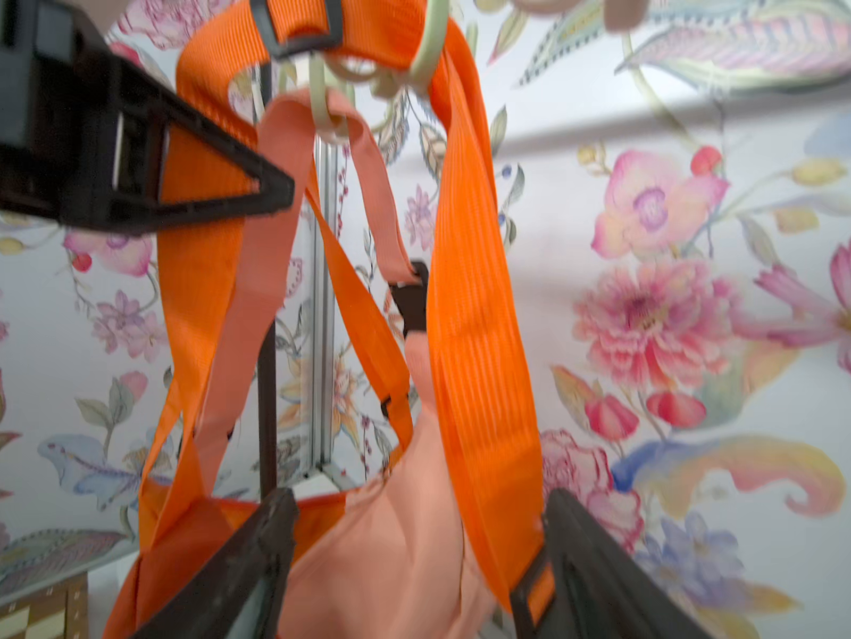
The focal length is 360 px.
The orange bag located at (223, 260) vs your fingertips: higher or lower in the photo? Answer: higher
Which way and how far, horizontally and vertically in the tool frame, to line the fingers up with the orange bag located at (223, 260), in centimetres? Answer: left 9.6 and up 2.9
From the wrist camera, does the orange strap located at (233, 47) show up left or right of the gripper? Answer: left
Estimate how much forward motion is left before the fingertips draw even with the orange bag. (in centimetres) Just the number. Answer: 10.0
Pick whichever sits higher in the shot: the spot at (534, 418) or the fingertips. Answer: the spot at (534, 418)
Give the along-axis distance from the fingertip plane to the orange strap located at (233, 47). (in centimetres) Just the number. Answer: 11.9
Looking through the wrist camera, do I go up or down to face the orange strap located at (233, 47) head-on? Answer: up
